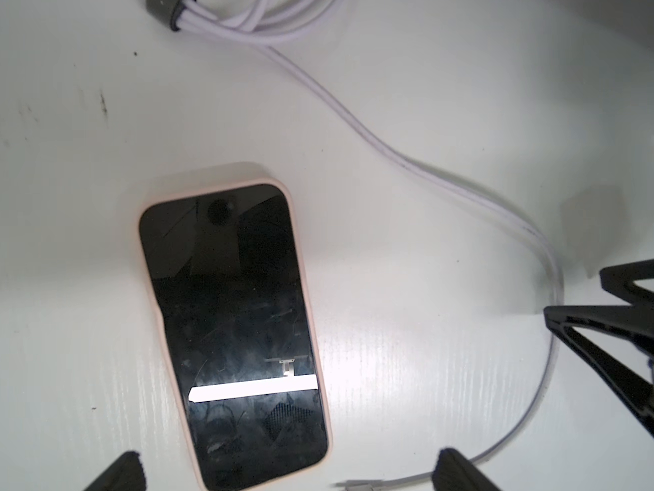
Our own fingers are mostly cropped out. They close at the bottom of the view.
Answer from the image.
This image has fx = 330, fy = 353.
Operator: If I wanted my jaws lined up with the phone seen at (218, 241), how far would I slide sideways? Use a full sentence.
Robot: The lateral move that lines the hand up with the phone seen at (218, 241) is 34 mm to the left.
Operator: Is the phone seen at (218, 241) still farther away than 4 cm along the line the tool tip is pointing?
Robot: Yes.
